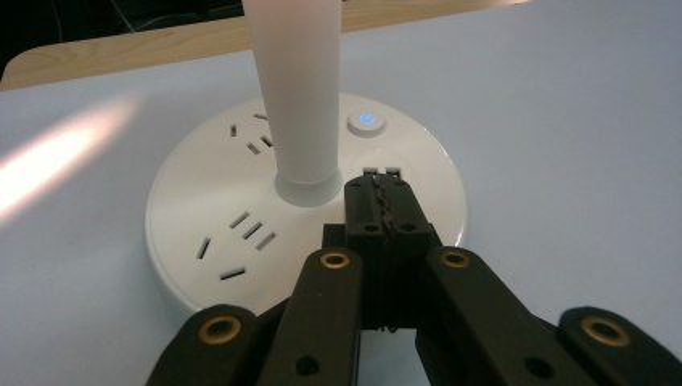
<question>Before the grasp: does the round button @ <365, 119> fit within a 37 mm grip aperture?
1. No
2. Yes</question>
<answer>2. Yes</answer>
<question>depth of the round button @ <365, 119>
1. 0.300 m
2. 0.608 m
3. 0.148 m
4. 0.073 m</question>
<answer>3. 0.148 m</answer>
